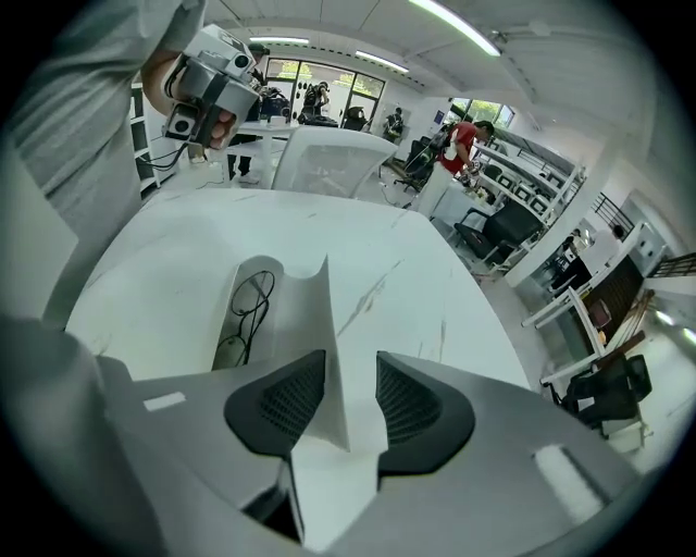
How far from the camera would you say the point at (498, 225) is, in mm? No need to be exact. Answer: 1364
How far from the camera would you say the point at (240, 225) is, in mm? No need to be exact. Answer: 244
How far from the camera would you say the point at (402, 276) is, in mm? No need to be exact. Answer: 260
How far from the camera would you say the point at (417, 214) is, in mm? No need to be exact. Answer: 450
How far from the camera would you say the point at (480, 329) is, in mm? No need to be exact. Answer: 225
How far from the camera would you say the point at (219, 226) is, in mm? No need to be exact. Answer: 230
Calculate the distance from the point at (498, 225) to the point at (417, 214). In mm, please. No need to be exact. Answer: 1703
